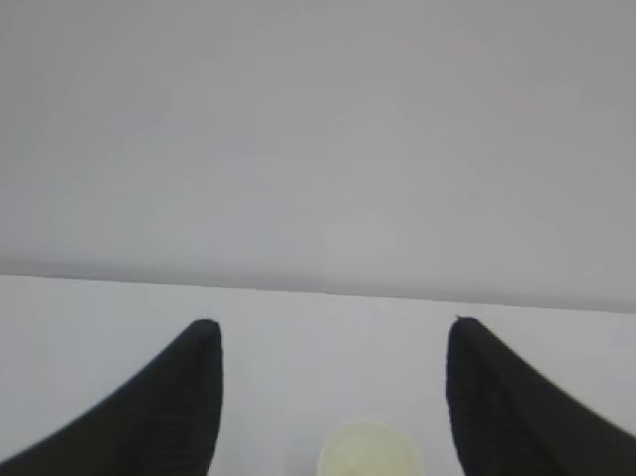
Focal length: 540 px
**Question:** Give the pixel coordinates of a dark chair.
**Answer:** Not in this picture.

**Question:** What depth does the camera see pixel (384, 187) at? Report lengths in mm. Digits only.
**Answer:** 561

